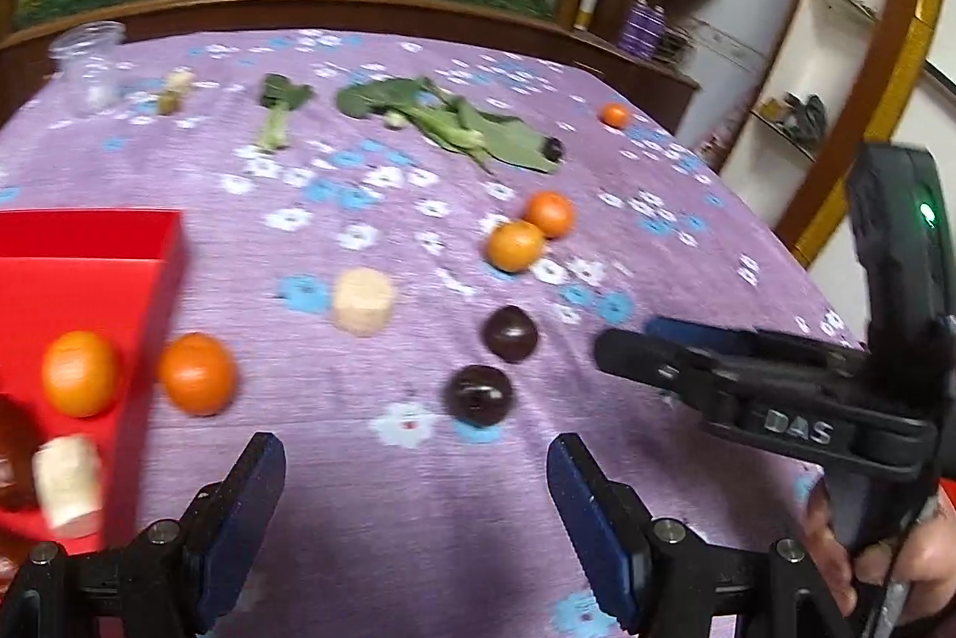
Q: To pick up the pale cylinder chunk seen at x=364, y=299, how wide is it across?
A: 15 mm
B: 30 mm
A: B
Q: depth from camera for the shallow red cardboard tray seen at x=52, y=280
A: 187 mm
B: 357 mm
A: A
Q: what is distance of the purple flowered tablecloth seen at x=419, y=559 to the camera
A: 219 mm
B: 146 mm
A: B
